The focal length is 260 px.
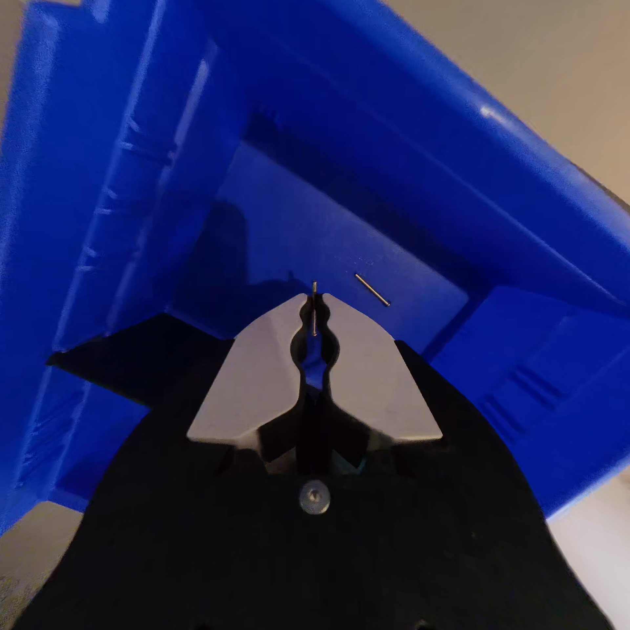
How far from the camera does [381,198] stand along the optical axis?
0.499 feet

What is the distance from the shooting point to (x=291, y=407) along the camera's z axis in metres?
0.071

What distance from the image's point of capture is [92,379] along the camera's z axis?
0.361ft

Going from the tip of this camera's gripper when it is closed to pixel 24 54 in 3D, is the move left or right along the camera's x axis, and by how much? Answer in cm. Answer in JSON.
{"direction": "left", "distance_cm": 6.2}

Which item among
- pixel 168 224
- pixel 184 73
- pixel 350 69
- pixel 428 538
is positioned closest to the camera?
pixel 428 538

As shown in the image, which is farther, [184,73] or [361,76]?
[184,73]

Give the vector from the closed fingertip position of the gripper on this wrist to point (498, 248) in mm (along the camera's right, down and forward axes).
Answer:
(84, -22, -24)

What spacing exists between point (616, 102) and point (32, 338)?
0.298 m

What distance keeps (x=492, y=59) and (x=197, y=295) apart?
0.214 m

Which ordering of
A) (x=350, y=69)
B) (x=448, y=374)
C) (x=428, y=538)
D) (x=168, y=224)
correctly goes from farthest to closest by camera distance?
(x=448, y=374)
(x=168, y=224)
(x=350, y=69)
(x=428, y=538)

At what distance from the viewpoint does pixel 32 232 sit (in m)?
0.076

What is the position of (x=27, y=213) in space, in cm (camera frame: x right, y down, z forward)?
(-7.8, -2.7, 7.2)

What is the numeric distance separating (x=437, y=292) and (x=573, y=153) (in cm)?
10.5

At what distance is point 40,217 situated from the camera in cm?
7.5

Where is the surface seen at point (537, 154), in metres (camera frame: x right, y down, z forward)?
(0.053, -0.039, 0.063)

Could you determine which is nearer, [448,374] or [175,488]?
[175,488]

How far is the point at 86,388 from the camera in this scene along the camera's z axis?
148mm

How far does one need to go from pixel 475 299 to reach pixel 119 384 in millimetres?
209

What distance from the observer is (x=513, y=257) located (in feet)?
0.401

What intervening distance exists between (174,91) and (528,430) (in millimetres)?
201

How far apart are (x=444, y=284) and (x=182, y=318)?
7.14 inches

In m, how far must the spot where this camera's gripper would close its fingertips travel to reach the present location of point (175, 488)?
0.104

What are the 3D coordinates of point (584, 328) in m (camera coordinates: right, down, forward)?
(0.125, 0.006, 0.123)

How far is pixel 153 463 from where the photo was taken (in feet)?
0.192

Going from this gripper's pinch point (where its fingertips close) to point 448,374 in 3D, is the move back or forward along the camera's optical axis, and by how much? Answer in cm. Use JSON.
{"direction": "forward", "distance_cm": 3.4}

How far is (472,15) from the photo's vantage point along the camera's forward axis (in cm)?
13.1

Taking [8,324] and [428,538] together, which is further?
[8,324]
